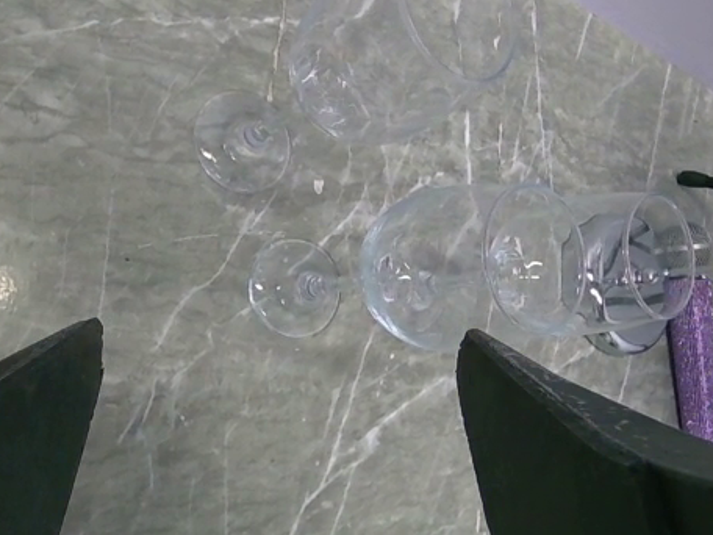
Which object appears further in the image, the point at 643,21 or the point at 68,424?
the point at 643,21

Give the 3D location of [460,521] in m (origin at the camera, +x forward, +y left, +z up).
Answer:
(0.480, -0.080, -0.196)

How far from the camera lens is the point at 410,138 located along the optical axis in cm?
48.9

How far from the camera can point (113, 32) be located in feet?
1.17

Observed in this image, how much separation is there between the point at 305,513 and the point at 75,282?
210mm

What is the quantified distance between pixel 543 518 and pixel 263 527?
1.062ft

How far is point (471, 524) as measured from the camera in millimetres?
486

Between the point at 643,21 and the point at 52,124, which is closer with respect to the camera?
the point at 52,124

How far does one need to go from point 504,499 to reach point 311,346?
1.005 feet

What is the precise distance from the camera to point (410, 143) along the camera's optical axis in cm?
48.9

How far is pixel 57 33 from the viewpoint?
33.6 centimetres

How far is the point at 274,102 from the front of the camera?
418 millimetres

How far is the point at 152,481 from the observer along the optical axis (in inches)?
13.56

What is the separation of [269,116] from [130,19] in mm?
106

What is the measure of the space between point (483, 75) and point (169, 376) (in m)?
0.37

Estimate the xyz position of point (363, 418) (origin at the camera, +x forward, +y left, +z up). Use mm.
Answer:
(436, -4, -107)

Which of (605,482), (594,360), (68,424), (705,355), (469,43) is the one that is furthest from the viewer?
(705,355)

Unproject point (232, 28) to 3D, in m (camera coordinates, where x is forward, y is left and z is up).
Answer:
(0.404, 0.084, 0.160)

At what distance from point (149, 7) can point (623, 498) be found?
38.7 centimetres

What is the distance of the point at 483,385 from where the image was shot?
0.13m

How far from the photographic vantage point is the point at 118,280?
0.34 m

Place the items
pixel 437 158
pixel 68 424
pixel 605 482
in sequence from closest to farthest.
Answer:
pixel 605 482 → pixel 68 424 → pixel 437 158
